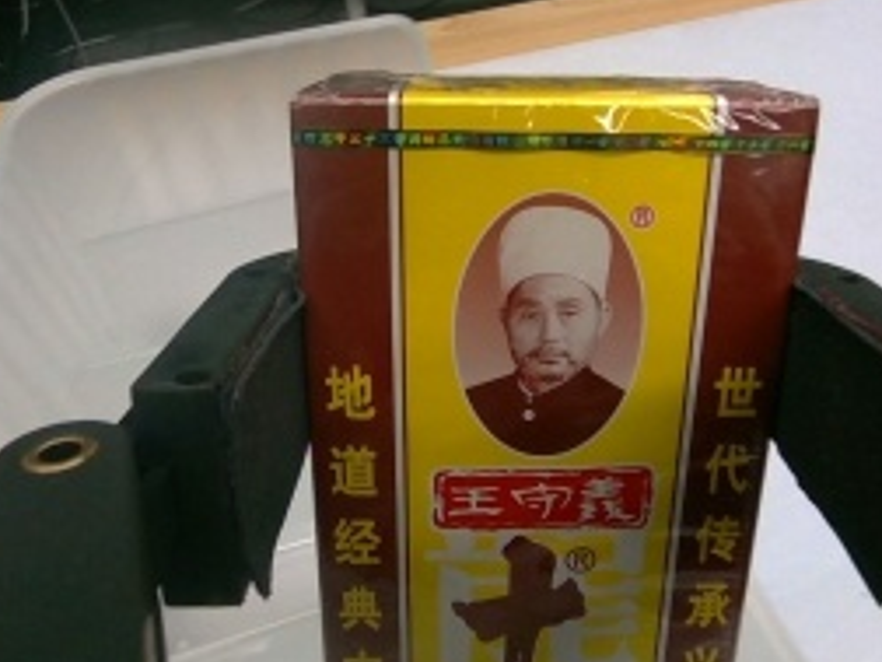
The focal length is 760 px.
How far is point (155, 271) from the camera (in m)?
0.231
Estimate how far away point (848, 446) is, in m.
0.076
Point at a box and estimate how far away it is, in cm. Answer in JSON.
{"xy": [551, 218], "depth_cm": 8.1}
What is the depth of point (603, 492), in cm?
9.0
